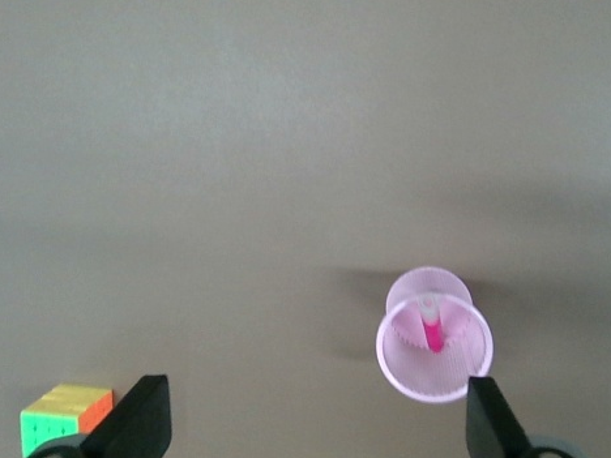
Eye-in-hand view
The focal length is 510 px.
Relative to the camera, point 193,272 is deeper than point 509,140 by 3.1 in.
The Euclidean distance from point 193,272 to point 289,127 measures 6.9 in.
The camera depth at point 415,240 is 18.7 in.
The distance from the camera to point 320,178 is 19.0 in.
